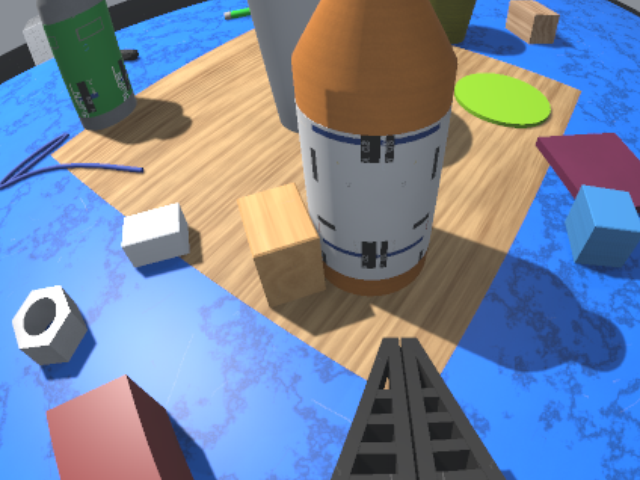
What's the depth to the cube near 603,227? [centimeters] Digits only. 19.6
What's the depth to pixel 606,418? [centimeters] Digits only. 16.1
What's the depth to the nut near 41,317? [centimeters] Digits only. 21.7
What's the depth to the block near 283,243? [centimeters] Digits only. 19.1
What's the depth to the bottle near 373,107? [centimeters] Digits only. 13.5
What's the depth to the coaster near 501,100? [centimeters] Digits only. 33.1
